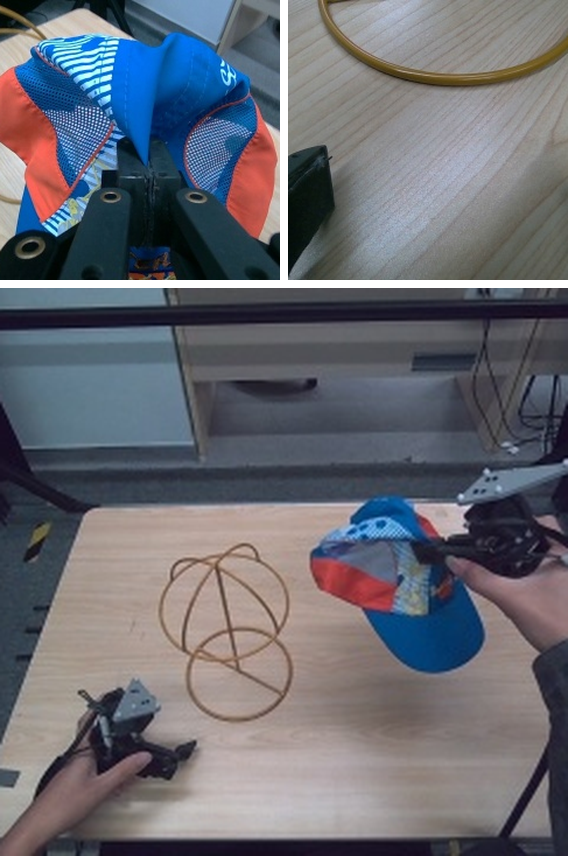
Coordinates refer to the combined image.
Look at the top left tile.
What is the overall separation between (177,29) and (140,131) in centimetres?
171.9

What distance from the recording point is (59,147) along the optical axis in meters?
0.14

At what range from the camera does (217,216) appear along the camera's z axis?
6.3 centimetres

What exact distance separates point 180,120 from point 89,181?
0.06 meters

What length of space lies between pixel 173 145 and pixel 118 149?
0.139ft

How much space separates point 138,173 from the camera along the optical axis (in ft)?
0.27

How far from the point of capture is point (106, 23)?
648 millimetres

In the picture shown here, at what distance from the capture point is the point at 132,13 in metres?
1.81

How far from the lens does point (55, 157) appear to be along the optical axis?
140 mm

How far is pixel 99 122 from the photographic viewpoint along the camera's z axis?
12.2 centimetres

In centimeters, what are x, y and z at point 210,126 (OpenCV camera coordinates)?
(3.5, -0.7, 13.3)

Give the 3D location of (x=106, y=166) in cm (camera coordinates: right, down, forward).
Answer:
(-1.6, 1.3, 12.2)

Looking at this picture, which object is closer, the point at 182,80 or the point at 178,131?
the point at 182,80

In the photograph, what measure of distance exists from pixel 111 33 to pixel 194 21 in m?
1.10

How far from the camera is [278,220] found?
384 mm

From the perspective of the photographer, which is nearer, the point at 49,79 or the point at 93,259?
the point at 93,259

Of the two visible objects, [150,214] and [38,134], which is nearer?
[150,214]

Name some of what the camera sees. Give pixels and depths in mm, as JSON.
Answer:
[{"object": "cap", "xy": [174, 75], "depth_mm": 110}]
